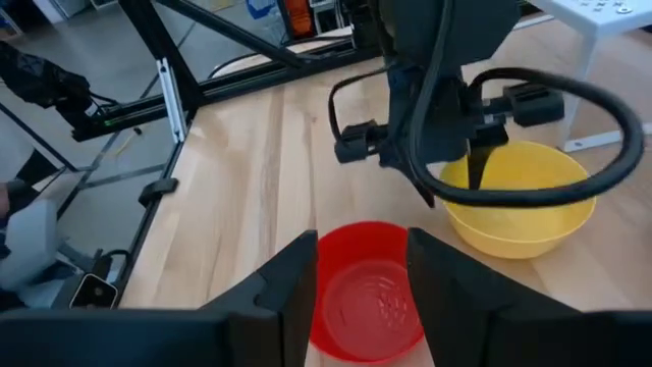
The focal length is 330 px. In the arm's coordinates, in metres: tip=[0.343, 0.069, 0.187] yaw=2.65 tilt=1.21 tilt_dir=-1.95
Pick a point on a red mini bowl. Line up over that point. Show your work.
Red mini bowl: pixel (366, 297)
Spot straight below the gripper: below the image
Error right in the image ≈ -0.033 m
Error up in the image ≈ 0.082 m
Image right, in the arm's axes = (cos(yaw), sin(yaw)) = (cos(2.65), sin(2.65)) = (-0.882, 0.472)
Image up, in the arm's axes = (-sin(yaw), cos(yaw)) = (-0.472, -0.882)
Move = error right × image right + error up × image up = -0.033 × (-0.882, 0.472) + 0.082 × (-0.472, -0.882) = (-0.010, -0.088) m
Goal = tip + move = (0.343, 0.069) + (-0.010, -0.088) = (0.333, -0.019) m
Length of the move = √((-0.010)² + (-0.088)²) = 0.089 m
Already lined up (within 0.02 m)? 0.089 ≥ 0.02, so no
